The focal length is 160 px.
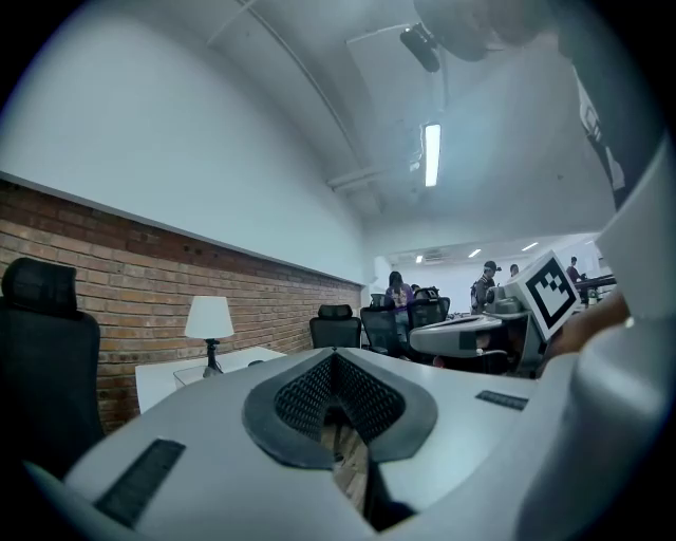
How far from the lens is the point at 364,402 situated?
72mm

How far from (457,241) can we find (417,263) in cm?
144.9

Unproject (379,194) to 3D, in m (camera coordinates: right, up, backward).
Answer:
(0.870, 1.519, -2.924)

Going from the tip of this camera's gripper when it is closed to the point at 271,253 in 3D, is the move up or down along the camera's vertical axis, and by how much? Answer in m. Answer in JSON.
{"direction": "up", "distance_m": 0.191}

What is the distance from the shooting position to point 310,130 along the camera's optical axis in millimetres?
1596

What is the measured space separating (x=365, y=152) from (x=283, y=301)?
2.304m

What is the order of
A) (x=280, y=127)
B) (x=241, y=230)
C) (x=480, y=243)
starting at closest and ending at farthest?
(x=241, y=230), (x=280, y=127), (x=480, y=243)

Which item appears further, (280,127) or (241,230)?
(280,127)

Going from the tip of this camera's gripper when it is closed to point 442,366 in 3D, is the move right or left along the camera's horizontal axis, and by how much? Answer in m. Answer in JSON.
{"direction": "right", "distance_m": 0.118}

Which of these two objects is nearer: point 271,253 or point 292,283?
point 271,253

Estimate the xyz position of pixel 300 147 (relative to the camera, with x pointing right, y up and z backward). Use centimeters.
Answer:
(-41.5, 146.3, -157.9)

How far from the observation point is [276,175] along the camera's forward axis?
3.999ft

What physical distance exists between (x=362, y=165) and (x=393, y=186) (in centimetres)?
81.5

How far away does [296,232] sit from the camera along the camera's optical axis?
1425mm

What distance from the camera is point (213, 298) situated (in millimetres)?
564

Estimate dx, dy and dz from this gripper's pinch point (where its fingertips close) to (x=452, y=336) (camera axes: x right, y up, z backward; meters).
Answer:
(0.112, -0.014, -0.026)

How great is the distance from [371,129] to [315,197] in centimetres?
119.0

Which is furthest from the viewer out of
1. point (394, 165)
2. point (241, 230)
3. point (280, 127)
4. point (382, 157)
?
point (382, 157)

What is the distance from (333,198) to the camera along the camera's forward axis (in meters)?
2.289

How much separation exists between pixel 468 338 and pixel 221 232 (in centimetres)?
106.5

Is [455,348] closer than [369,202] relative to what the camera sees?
Yes

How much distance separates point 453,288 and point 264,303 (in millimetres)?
4363

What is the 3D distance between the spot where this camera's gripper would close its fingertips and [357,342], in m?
1.483

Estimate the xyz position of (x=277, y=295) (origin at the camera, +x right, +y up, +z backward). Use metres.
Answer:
(-0.506, -0.207, -1.325)

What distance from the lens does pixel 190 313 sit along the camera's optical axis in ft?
1.680

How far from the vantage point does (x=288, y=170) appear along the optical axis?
1.375 meters

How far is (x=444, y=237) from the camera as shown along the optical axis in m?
2.872
